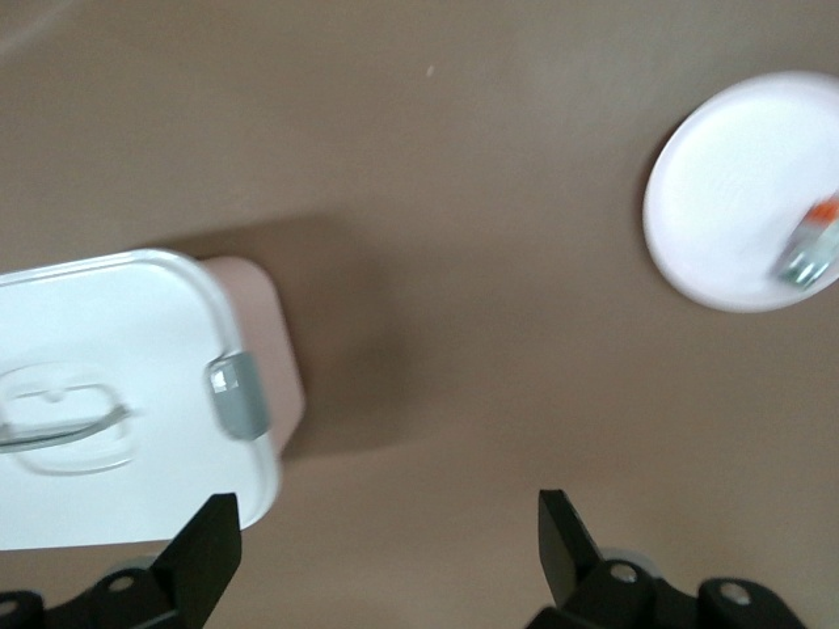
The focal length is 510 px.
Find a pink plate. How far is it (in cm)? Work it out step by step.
Pixel: (733, 197)
Edges: (740, 83), (740, 311)
Size in the image = 311 - 83 = 228 px
True size ≈ 18.9 cm
Depth = focal length * true size / size in the image = 510 * 18.9 / 228 = 42.3 cm
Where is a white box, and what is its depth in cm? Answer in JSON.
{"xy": [118, 393], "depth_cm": 39.2}
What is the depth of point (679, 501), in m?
0.513
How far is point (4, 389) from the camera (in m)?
0.403
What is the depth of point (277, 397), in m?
0.460
